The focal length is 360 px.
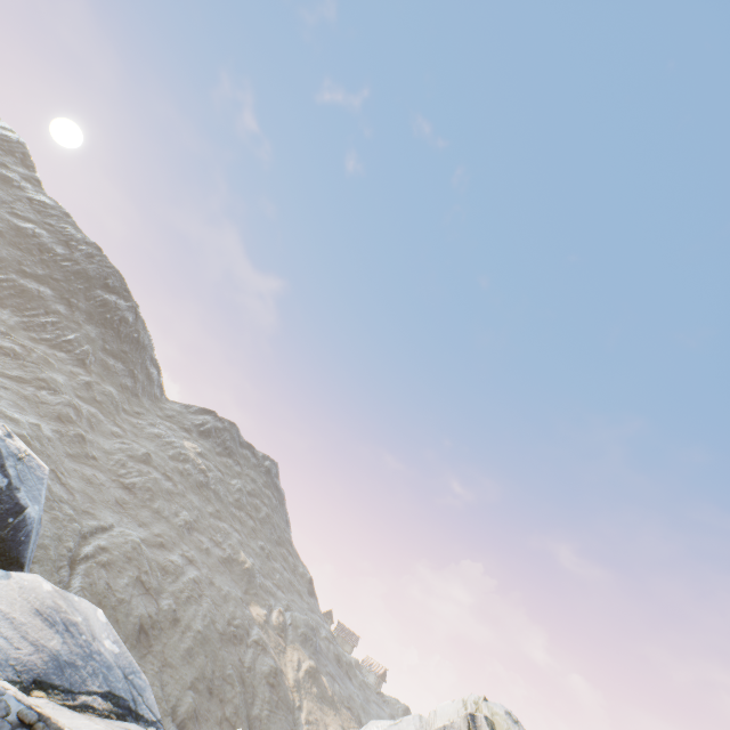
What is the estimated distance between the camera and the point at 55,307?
219 ft

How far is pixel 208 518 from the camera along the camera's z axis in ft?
205

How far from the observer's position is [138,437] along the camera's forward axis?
6525 cm

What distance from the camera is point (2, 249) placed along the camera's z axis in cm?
6241

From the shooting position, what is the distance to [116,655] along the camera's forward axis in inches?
496

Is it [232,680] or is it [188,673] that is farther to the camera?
[232,680]

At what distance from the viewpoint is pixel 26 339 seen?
5719 centimetres

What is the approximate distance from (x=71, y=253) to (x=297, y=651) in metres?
85.9

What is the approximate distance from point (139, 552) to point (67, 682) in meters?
30.9

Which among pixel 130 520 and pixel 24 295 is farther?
pixel 24 295

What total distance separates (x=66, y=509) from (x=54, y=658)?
2789 centimetres

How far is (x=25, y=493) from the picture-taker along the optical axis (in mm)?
13531

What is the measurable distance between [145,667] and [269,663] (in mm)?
20025

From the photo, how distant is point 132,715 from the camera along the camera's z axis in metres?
11.3

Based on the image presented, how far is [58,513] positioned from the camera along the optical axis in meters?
29.0

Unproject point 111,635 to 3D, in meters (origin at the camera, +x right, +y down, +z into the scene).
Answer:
(-9.11, 9.72, 13.10)

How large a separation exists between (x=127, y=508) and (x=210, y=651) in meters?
19.2

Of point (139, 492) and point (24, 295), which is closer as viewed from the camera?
point (139, 492)

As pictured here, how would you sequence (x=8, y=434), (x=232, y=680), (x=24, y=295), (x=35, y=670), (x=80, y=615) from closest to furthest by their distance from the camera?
(x=35, y=670)
(x=80, y=615)
(x=8, y=434)
(x=232, y=680)
(x=24, y=295)

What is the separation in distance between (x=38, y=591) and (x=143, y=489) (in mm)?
44126

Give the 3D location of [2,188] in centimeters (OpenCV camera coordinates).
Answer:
(-7007, -3410, 7062)

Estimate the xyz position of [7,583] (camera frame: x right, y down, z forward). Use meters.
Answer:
(-10.29, 6.28, 10.50)

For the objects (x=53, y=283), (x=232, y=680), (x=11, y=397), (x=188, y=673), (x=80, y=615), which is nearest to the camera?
(x=80, y=615)
